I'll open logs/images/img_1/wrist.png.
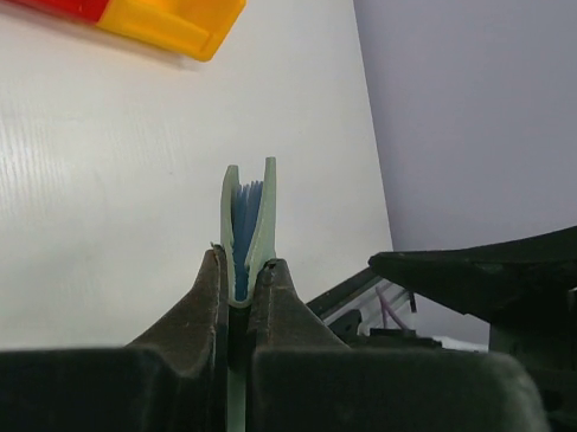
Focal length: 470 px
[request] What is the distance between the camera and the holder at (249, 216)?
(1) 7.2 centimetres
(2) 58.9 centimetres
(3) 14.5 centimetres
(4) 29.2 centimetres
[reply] (3) 14.5 centimetres
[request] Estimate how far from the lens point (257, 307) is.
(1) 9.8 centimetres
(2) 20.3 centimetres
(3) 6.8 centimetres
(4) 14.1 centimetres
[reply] (1) 9.8 centimetres
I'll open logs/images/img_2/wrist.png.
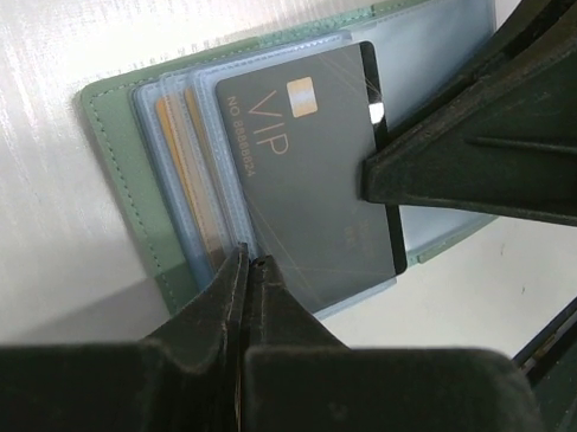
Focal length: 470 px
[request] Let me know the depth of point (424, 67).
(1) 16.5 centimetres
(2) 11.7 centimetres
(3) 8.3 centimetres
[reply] (1) 16.5 centimetres
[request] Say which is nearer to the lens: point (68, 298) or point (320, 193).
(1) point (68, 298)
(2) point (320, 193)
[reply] (1) point (68, 298)
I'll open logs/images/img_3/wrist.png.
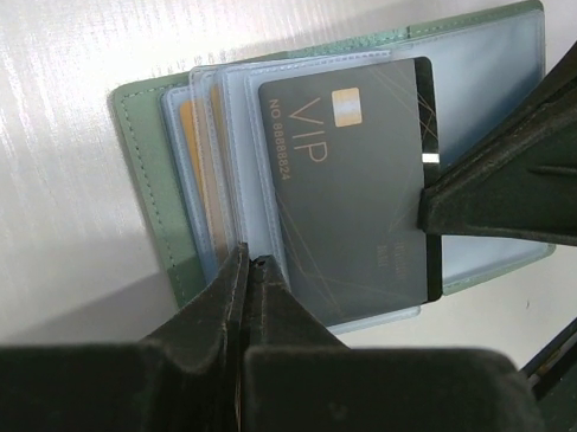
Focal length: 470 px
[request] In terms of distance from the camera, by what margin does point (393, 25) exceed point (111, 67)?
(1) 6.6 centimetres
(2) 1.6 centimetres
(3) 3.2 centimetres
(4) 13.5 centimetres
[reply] (1) 6.6 centimetres
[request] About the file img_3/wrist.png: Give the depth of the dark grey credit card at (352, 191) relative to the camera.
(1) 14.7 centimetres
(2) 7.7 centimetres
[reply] (1) 14.7 centimetres
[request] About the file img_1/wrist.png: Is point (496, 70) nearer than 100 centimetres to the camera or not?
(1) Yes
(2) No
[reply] (1) Yes
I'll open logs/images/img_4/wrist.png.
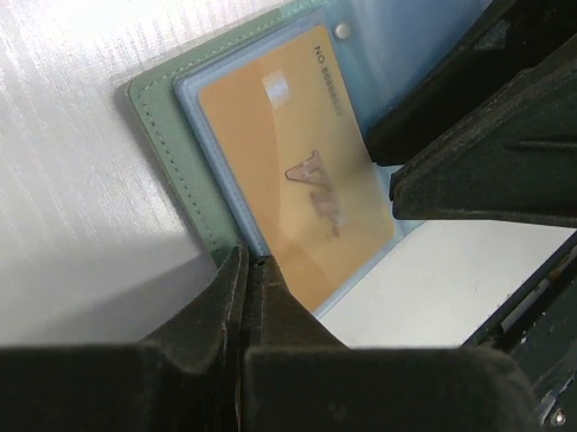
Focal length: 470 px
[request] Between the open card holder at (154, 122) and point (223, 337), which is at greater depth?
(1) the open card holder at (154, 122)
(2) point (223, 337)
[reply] (1) the open card holder at (154, 122)
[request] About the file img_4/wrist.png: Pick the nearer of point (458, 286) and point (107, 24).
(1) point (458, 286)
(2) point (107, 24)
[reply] (2) point (107, 24)
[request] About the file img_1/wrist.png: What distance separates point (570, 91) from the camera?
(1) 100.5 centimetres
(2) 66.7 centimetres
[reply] (2) 66.7 centimetres
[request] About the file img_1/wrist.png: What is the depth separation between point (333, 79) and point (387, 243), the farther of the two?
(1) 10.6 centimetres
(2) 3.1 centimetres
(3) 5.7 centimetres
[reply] (1) 10.6 centimetres
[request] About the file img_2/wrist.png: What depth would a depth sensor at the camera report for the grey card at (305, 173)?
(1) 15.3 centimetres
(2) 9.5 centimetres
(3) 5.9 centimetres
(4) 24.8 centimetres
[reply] (1) 15.3 centimetres
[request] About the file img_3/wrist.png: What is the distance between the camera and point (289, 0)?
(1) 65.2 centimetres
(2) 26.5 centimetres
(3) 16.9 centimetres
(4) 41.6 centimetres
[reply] (3) 16.9 centimetres
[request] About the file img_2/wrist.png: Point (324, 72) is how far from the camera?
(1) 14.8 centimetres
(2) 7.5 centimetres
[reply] (1) 14.8 centimetres
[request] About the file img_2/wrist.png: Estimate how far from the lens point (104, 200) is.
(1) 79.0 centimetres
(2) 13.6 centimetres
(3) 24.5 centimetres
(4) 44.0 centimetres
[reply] (2) 13.6 centimetres
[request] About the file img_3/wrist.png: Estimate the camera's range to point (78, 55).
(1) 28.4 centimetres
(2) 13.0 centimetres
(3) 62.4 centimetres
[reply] (2) 13.0 centimetres
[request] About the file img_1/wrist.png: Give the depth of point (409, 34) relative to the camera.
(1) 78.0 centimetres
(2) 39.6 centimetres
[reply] (1) 78.0 centimetres
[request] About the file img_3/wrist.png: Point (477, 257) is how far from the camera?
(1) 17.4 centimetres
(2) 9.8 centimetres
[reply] (1) 17.4 centimetres
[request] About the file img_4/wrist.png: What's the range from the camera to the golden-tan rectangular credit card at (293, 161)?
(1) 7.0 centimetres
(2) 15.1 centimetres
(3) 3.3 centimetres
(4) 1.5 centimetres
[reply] (2) 15.1 centimetres
